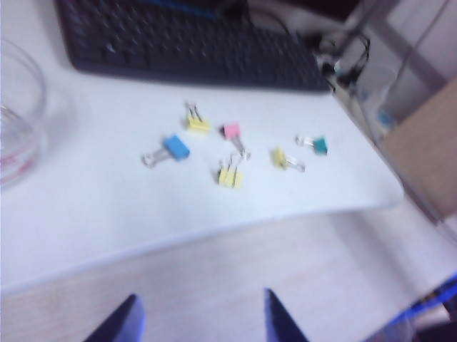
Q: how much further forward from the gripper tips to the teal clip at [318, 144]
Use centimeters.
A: Approx. 36.2 cm
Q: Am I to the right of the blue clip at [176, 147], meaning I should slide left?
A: Yes
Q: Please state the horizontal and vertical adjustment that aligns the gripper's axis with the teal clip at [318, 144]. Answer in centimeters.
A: Right: 12.7 cm, down: 11.2 cm
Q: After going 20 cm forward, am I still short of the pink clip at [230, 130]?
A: Yes
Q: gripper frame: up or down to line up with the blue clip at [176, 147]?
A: Down
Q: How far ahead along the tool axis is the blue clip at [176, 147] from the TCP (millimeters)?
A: Approx. 230 mm
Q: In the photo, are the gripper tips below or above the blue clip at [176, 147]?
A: Below
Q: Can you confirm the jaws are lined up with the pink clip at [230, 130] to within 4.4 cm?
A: No
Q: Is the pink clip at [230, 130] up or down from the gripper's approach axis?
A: Down
